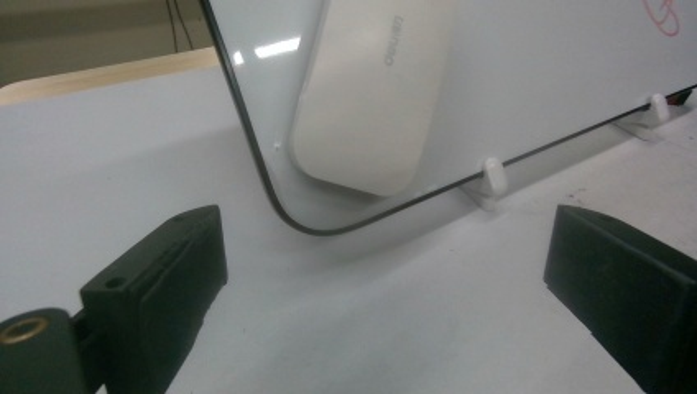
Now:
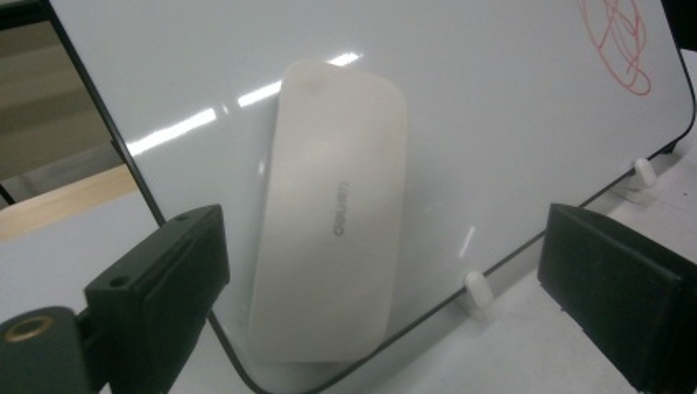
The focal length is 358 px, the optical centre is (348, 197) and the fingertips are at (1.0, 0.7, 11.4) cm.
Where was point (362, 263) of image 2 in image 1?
[404, 99]
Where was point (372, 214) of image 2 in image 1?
[420, 54]
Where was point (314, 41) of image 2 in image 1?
out of view
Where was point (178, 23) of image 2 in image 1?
out of view
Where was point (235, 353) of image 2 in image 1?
[270, 178]
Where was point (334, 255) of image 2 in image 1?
[381, 84]
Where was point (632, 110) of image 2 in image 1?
[657, 49]
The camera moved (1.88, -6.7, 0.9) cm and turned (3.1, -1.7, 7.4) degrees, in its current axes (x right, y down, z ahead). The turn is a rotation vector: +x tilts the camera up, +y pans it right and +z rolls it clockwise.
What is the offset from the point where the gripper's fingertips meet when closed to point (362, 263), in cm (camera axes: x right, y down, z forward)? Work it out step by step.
Same point in image 1: (404, 99)
Lens distortion: small
With the camera's turn undone = (404, 99) rotated by (-3.1, 1.7, -7.4) degrees = (402, 112)
Parallax in y = 112 - 263 = -151 px
Pixels from centre = 112 - 197 = -85 px
Depth = (focal length · move down - pixels from centre · move ahead) / parallax = (358 · (-6.7) - (-85) · 0.9) / (-151) = (-2398.6 - (-76.5)) / (-151) = -2322.1 / (-151) = 15.4 cm
Right of the camera = (x - centre x) · depth / focal length = (362 - 348) · 15.4 / 358 = 0.6 cm
Down from the camera = (y - centre y) · depth / focal length = (263 - 197) · 15.4 / 358 = 2.8 cm
Offset = (right, down, depth) - fingertips = (0.6, 2.8, 15.4) - (1.0, 0.7, 11.4) = (-0.4, 2.1, 4.0) cm
Between the fingers? no
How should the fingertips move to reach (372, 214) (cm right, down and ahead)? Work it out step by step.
Same point in image 1: (420, 54)
Lens distortion: small
With the camera's turn undone = (420, 54) rotated by (-3.1, 1.7, -7.4) degrees = (412, 67)
Parallax in y = 67 - 214 = -147 px
Pixels from centre = 67 - 197 = -130 px
Depth = (focal length · move down - pixels from centre · move ahead) / parallax = (358 · (-6.7) - (-130) · 0.9) / (-147) = (-2398.6 - (-117)) / (-147) = -2281.6 / (-147) = 15.5 cm
Right of the camera = (x - centre x) · depth / focal length = (372 - 348) · 15.5 / 358 = 1.0 cm
Down from the camera = (y - centre y) · depth / focal length = (214 - 197) · 15.5 / 358 = 0.7 cm
Offset = (right, down, depth) - fingertips = (1.0, 0.7, 15.5) - (1.0, 0.7, 11.4) = (0.0, 0.0, 4.1) cm
Between the fingers? no
